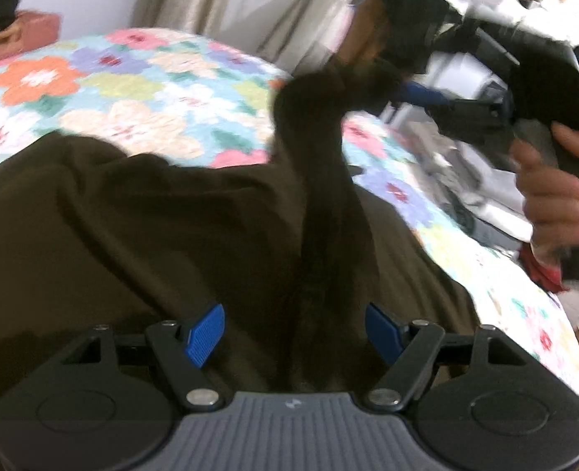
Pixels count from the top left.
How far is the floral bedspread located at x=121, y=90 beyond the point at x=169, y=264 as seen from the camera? 156 mm
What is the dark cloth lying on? a floral bedspread
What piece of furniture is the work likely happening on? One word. bed
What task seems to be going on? Someone seems to be handling or folding a dark garment.
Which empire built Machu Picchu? the Inca Empire
